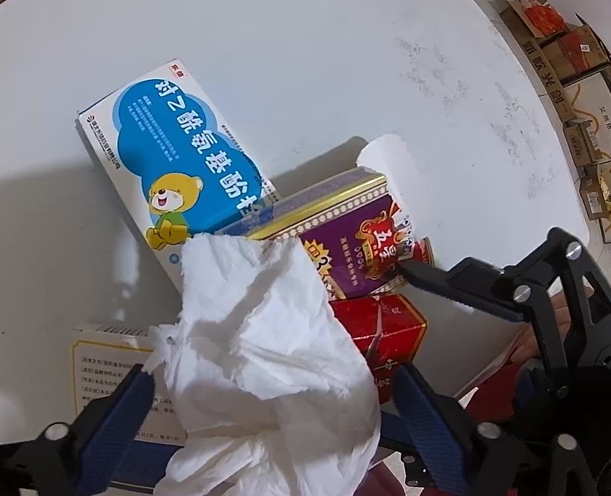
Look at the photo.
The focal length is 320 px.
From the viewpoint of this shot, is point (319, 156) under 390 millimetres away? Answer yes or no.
Yes.
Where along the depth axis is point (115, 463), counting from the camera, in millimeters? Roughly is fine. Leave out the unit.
63
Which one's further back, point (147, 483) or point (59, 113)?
point (59, 113)
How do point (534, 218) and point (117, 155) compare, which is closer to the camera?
point (117, 155)
